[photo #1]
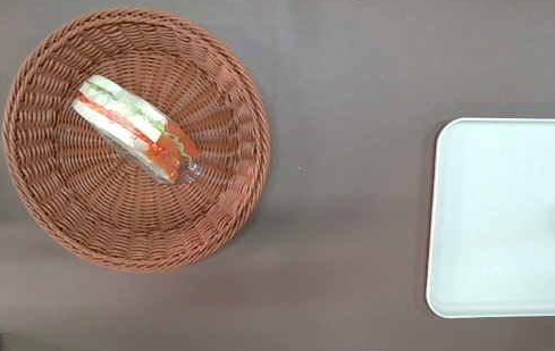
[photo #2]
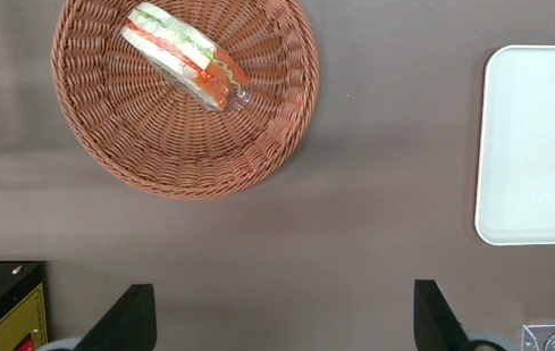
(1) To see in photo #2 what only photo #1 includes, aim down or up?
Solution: up
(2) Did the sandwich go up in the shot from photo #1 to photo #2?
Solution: yes
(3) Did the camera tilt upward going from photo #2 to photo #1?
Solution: yes
